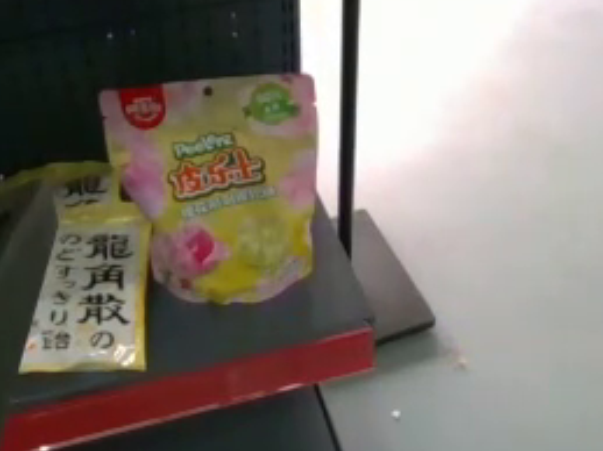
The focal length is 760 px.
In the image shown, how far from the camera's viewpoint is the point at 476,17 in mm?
2001

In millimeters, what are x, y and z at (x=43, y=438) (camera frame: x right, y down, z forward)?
(-217, 180, 639)

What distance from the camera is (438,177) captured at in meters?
1.603

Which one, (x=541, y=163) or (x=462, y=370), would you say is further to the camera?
(x=541, y=163)

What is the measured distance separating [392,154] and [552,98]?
0.445 metres

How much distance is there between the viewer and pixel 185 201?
64.2 cm

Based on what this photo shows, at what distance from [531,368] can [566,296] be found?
183mm

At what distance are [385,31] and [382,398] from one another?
41.18 inches

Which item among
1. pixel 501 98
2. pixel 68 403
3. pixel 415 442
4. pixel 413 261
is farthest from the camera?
pixel 501 98

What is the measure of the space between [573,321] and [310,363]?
83.7cm

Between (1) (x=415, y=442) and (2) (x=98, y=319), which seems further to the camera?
(1) (x=415, y=442)

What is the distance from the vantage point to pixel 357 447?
1.190 meters

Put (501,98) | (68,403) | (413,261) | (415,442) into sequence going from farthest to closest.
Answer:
(501,98) → (413,261) → (415,442) → (68,403)

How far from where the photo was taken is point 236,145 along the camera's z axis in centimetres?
62.4

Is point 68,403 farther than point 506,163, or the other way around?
point 506,163

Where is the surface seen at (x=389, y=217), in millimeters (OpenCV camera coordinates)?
(179, -14, 1525)

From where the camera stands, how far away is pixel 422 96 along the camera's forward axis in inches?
70.12

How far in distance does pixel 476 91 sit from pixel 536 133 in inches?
7.01

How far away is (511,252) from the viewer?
1.481 m

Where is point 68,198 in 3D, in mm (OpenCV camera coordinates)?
(-235, -26, 773)

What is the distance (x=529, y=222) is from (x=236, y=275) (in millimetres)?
997

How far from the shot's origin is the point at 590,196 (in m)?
1.596

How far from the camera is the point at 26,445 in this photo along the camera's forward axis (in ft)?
2.086
